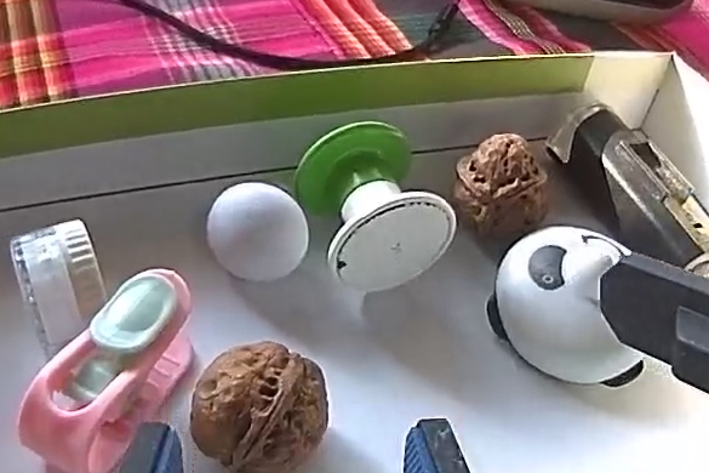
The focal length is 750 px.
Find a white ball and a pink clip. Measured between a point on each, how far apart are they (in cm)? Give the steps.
White ball: at (257, 231), depth ~ 18.3 cm
Pink clip: at (109, 386), depth ~ 14.7 cm
Gap across the image ~ 4.3 cm
Depth gap = 18.3 - 14.7 = 3.6 cm
Straight-line distance = sqrt(gap across the image**2 + depth gap**2) = sqrt(4.3**2 + 3.6**2) = 5.6 cm
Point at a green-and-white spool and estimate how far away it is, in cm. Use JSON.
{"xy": [376, 216], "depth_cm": 17.2}
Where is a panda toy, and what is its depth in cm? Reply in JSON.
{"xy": [545, 307], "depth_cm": 17.7}
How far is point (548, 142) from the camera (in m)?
0.232
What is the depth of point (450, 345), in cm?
18.7
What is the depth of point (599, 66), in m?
0.225
